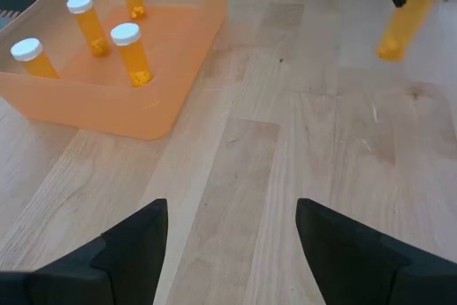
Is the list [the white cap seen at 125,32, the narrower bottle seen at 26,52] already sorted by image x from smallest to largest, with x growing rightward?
no
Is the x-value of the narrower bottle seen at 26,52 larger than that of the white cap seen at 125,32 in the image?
no
